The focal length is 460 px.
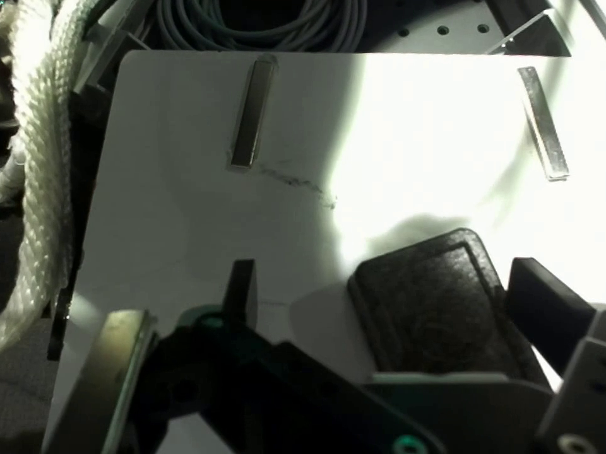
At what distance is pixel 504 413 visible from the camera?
8.8cm

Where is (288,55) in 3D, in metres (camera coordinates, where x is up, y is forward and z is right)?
(0.089, 0.241, -0.007)

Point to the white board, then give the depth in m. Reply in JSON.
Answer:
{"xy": [169, 209], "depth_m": 0.217}

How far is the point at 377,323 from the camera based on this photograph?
17.9 centimetres

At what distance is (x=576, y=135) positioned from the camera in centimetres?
21.5

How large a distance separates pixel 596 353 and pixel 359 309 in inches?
3.88

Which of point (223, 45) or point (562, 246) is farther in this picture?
point (223, 45)

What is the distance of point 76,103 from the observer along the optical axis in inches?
10.09

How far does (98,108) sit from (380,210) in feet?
0.557

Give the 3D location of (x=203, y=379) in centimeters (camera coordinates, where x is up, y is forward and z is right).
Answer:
(-3.8, 11.5, -2.5)

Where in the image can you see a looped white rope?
(40,157)

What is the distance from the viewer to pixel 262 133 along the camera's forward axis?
0.227m

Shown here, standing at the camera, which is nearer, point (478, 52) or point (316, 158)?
point (316, 158)

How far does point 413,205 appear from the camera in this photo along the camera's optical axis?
8.25 inches

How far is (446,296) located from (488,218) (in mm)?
48

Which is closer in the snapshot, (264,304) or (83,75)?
(264,304)

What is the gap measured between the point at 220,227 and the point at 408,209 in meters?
0.086

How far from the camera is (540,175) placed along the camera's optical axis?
0.210 meters

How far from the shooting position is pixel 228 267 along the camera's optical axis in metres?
0.206
